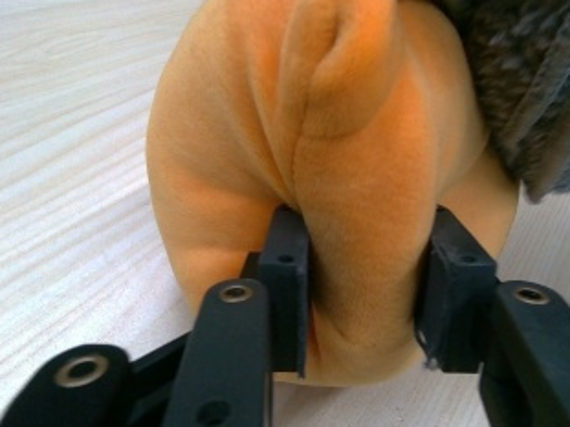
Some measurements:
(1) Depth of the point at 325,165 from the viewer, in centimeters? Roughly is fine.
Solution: Depth: 8 cm.
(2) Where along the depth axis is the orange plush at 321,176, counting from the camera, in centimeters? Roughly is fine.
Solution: 8 cm from the camera.
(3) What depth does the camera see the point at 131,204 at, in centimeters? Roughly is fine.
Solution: I'd say 19 cm.
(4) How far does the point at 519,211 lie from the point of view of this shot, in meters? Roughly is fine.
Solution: Somewhere near 0.22 m.
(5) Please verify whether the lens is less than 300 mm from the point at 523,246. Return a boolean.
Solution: True
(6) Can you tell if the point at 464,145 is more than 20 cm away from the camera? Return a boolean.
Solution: False
